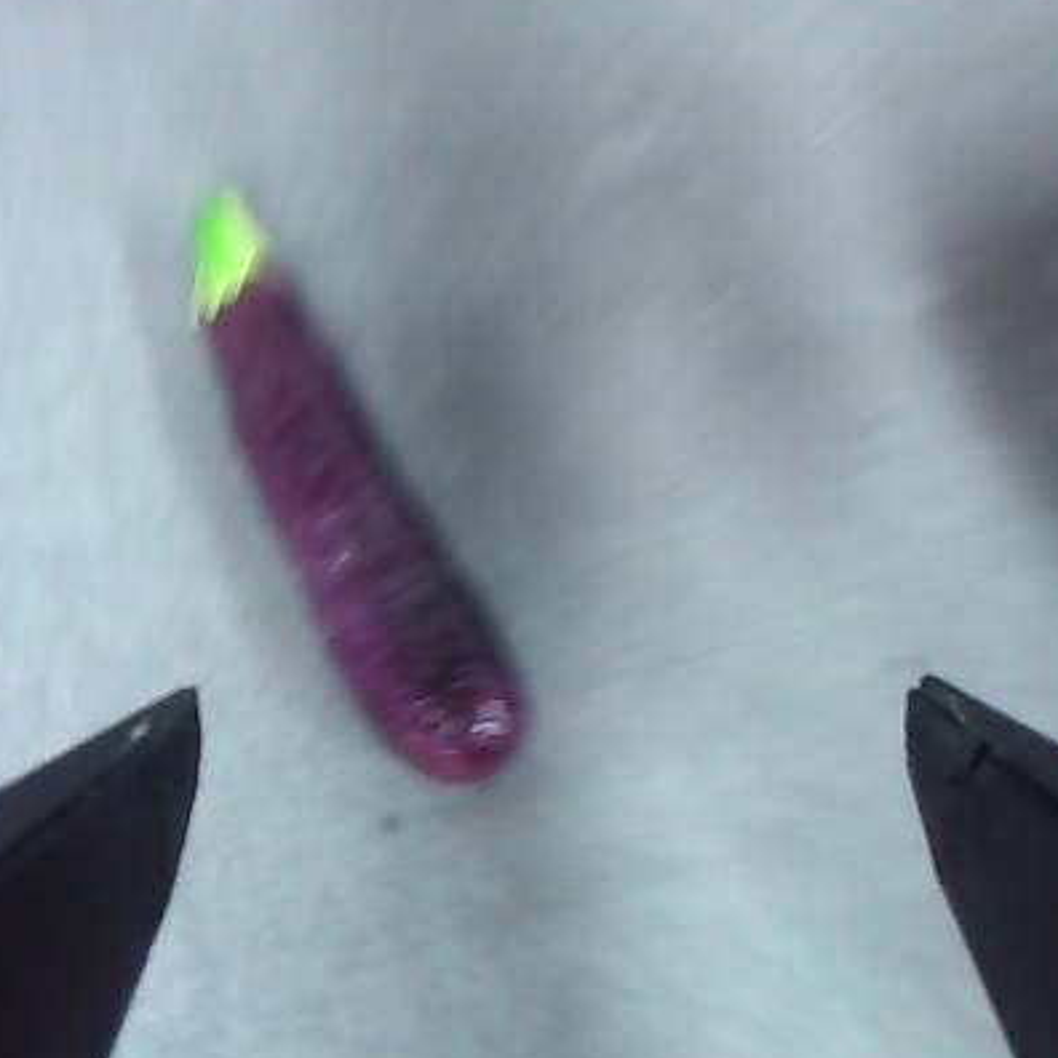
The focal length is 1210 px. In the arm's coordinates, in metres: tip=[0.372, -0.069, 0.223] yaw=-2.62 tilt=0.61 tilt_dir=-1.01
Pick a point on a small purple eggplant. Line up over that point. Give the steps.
Small purple eggplant: at (362, 543)
Going straight down, the gripper lands at: (579, 764)
Gap right in the image ≈ -0.053 m
Gap up in the image ≈ 0.054 m
Image right, in the arm's axes = (cos(yaw), sin(yaw)) = (cos(-2.62), sin(-2.62)) = (-0.867, -0.498)
Image up, in the arm's axes = (-sin(yaw), cos(yaw)) = (0.498, -0.867)
Move = gap right × image right + gap up × image up = -0.053 × (-0.867, -0.498) + 0.054 × (0.498, -0.867) = (0.073, -0.020) m
Goal = tip + move = (0.372, -0.069) + (0.073, -0.020) = (0.445, -0.089) m
Distance to move = √(0.073² + (-0.020)²) = 0.076 m
Lined up to begin with (within 0.02 m)? 0.076 ≥ 0.02, so no
